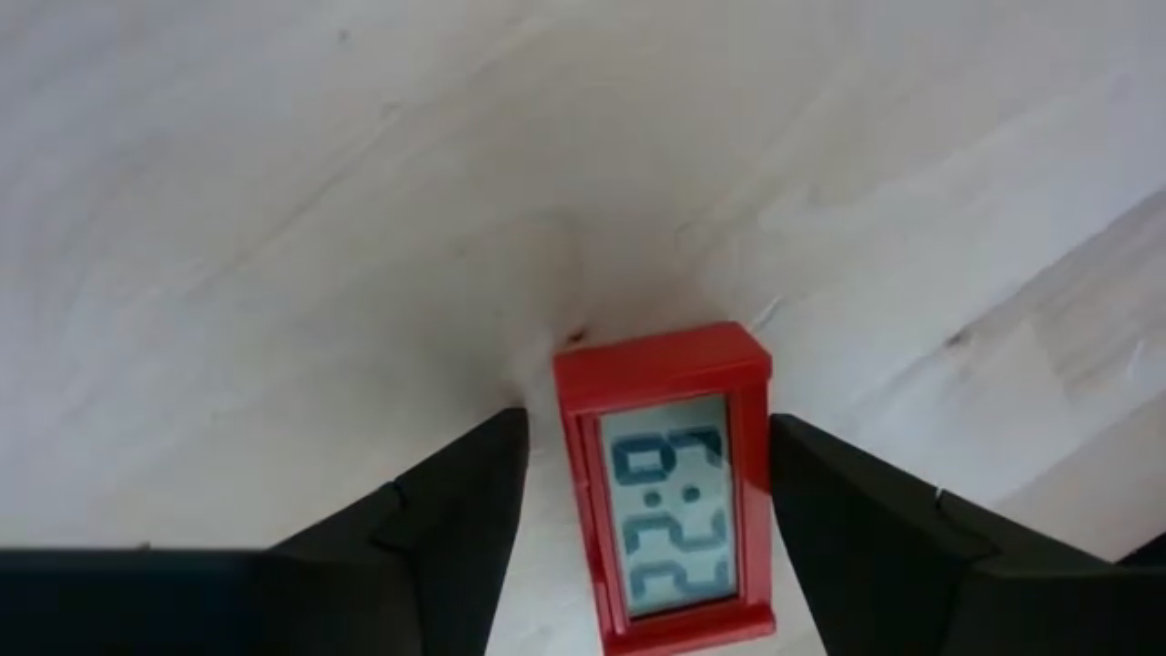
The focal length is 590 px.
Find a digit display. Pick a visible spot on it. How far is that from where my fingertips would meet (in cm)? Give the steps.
Where the fingertips would meet: pixel (643, 437), depth ≈ 11.0 cm
Digit display: pixel (665, 440), depth ≈ 9.8 cm
Forward = object depth − fingertip depth = 9.8 − 11.0 = -1.2 cm
Right of the fingertips ≈ 0.3 cm
Down from the fingertips ≈ -0.1 cm
Total distance = √(forward² + right² + down²) = √((-1.2)² + 0.3² + (-0.1)²) = 1.2 cm
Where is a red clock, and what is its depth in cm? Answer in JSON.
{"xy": [662, 394], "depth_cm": 9.2}
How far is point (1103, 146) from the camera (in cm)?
10.3
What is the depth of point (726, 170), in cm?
9.5
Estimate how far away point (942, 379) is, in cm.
11.6
